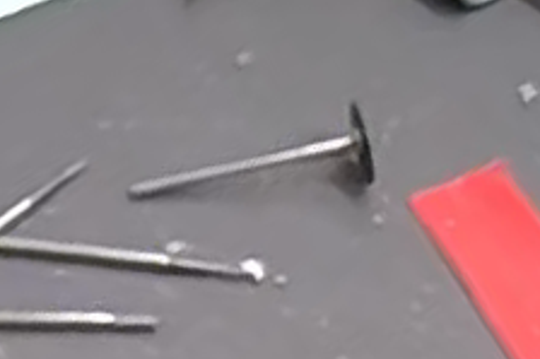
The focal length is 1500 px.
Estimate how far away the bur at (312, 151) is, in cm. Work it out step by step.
Endpoints: (129, 186), (374, 169)
Actual size ≈ 4.4 cm
Size in pixels = √((374 − 129)² + (186 − 169)²) = 246 px
Depth = focal length × actual size / size in pixels = 1500 × 4.4 / 246 = 26.8 cm
